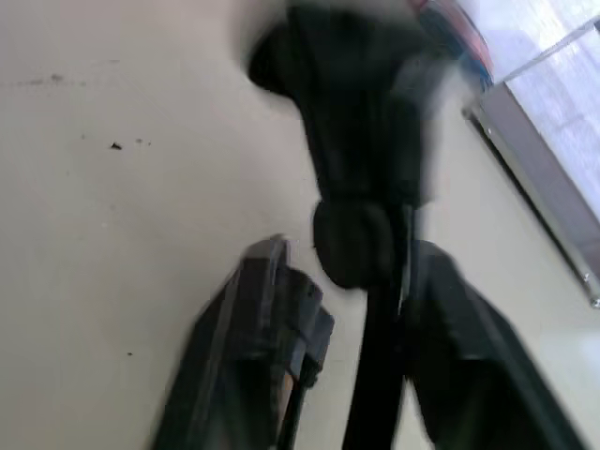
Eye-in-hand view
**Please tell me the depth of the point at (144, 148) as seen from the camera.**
Roughly 17.7 cm.

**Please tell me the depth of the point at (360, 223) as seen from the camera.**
Roughly 7.5 cm.

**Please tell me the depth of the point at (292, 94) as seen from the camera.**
Roughly 7.9 cm.

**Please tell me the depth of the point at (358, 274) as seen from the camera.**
Roughly 7.6 cm.

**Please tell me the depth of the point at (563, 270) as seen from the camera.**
Roughly 52.2 cm.

